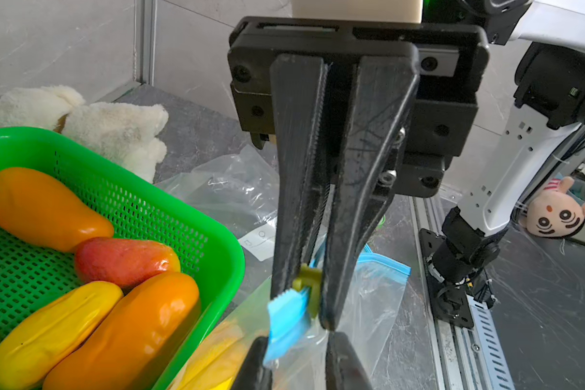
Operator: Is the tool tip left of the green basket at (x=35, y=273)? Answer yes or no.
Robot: no
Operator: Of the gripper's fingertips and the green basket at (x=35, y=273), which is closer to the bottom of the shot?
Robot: the gripper's fingertips
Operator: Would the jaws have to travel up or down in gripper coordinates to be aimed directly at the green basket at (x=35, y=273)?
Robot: down
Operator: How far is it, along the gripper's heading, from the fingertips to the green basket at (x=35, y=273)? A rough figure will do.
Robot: about 232 mm
